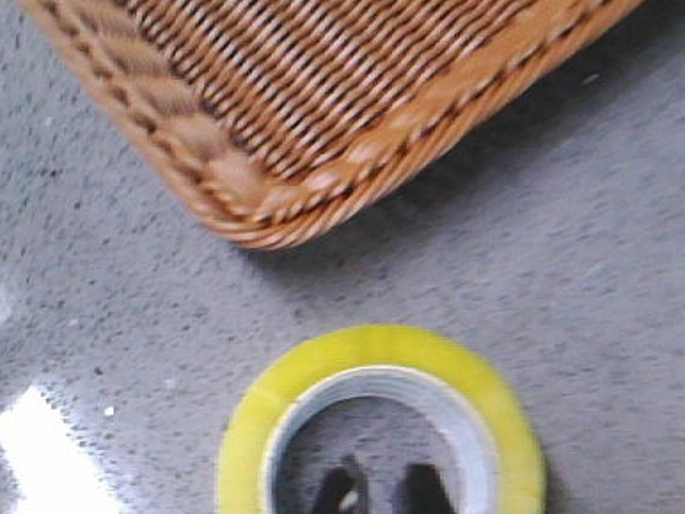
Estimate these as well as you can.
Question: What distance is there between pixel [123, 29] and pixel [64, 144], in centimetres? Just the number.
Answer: 5.6

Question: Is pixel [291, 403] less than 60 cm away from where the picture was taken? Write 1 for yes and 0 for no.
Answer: 1

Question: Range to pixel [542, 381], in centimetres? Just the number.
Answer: 35.0

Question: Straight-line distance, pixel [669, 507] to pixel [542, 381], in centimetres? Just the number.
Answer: 6.8

